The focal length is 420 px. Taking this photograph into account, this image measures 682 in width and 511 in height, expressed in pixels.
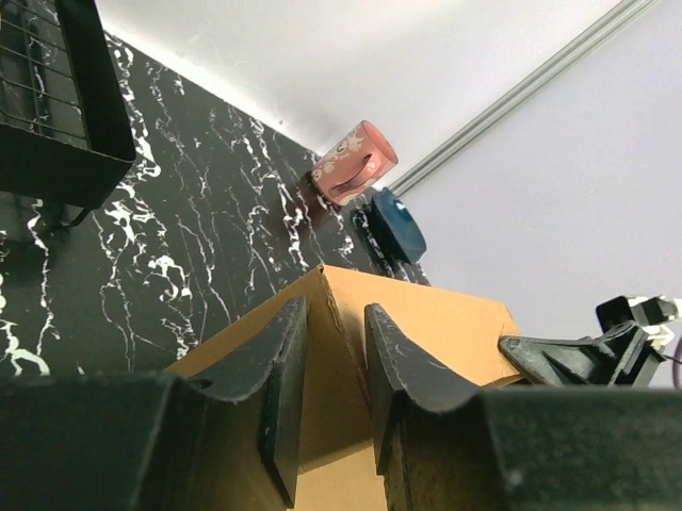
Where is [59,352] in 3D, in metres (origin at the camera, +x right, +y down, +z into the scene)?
(-0.165, 0.054, 0.239)

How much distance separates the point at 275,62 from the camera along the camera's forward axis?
60.3 cm

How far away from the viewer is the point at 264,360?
0.281 feet

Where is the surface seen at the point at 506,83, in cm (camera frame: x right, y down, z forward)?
(32.8, -35.1, 82.2)

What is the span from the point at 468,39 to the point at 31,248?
27.45 inches

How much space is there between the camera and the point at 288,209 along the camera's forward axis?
553 millimetres

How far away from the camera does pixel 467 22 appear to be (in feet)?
2.17

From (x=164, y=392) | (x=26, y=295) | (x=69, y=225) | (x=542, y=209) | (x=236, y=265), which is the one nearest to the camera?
(x=164, y=392)

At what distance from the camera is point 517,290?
781 millimetres

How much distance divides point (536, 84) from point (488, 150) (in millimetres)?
153

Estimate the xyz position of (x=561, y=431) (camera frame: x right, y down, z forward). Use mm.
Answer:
(18, 14, 34)

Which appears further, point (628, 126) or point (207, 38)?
point (628, 126)

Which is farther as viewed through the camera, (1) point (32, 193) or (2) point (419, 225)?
(2) point (419, 225)

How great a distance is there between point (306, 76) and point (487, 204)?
442 millimetres

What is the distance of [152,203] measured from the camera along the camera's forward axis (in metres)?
0.37

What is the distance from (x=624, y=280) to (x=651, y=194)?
15.1cm

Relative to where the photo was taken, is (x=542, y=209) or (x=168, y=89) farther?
(x=542, y=209)

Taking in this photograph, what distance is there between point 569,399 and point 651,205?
820mm

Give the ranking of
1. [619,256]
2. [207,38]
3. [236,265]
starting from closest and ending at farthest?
[236,265] < [207,38] < [619,256]

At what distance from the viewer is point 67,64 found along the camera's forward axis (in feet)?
1.26

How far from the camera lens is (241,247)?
1.405ft

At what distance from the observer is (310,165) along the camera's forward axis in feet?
2.31

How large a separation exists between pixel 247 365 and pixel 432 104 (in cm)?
80.7
